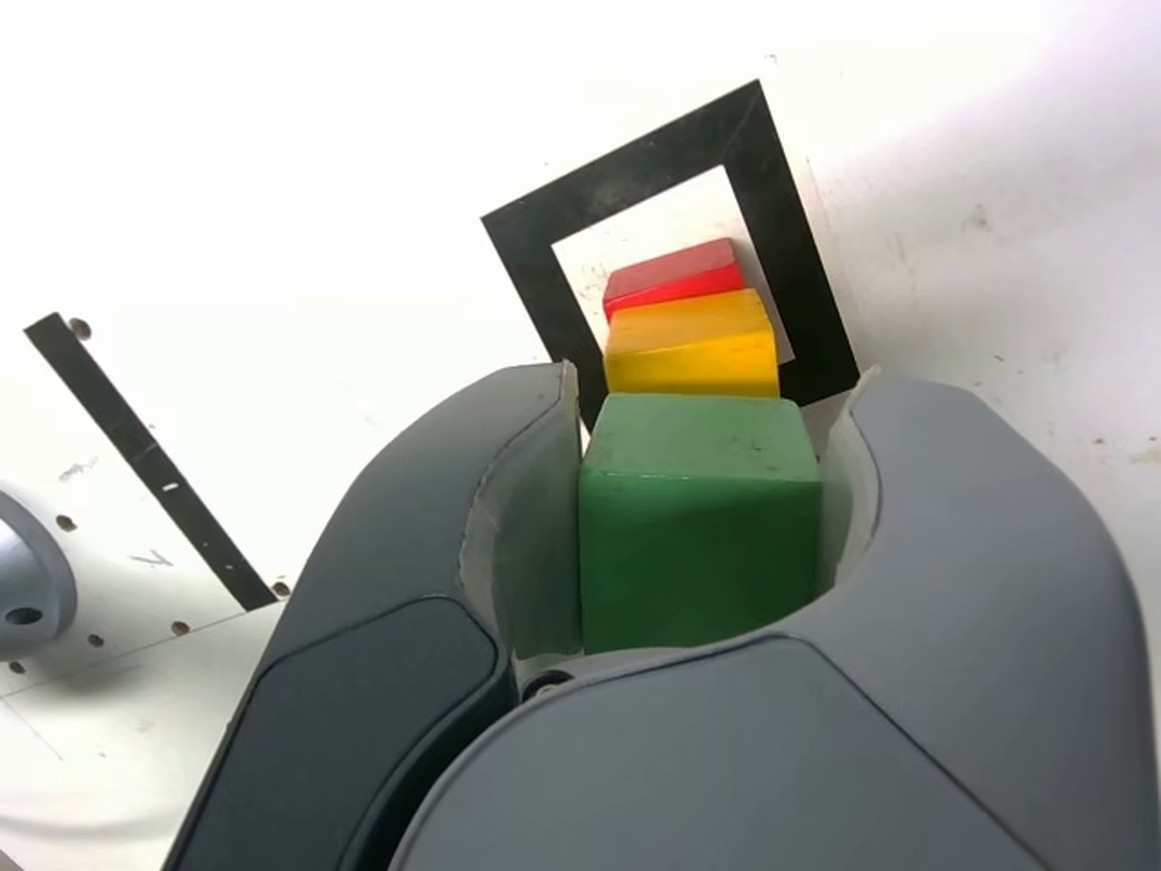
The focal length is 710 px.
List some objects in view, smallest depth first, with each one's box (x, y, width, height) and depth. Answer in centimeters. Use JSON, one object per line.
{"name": "yellow block", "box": [604, 289, 174, 107], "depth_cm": 16.7}
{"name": "red block", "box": [604, 238, 143, 81], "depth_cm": 19.9}

